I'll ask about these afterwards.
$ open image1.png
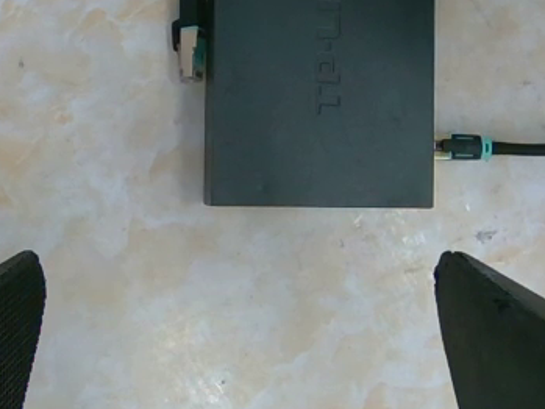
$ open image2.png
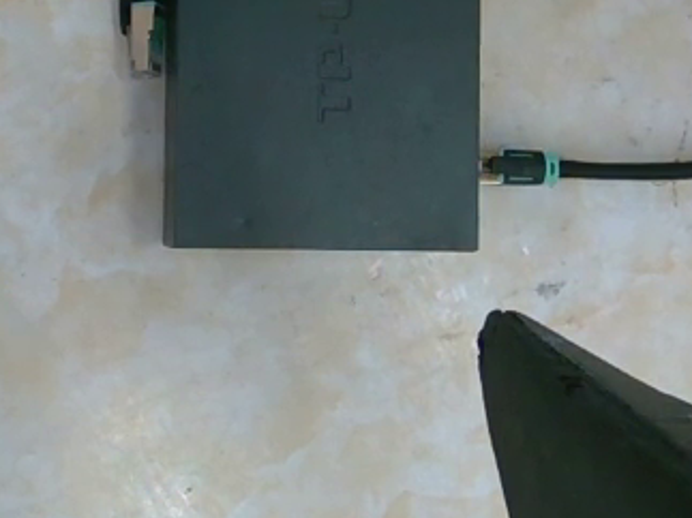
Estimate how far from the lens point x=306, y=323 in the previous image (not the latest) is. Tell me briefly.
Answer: 317 mm from the camera.
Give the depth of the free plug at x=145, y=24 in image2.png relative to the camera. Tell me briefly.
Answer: Maybe 281 mm.
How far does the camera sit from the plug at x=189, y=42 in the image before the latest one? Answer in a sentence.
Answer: The depth is 288 mm.
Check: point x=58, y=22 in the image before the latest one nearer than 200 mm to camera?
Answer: No
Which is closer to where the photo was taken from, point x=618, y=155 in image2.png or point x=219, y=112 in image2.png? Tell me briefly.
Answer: Point x=219, y=112 in image2.png, by the look of it.
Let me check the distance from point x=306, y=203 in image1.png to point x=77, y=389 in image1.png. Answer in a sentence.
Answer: It's about 129 mm.
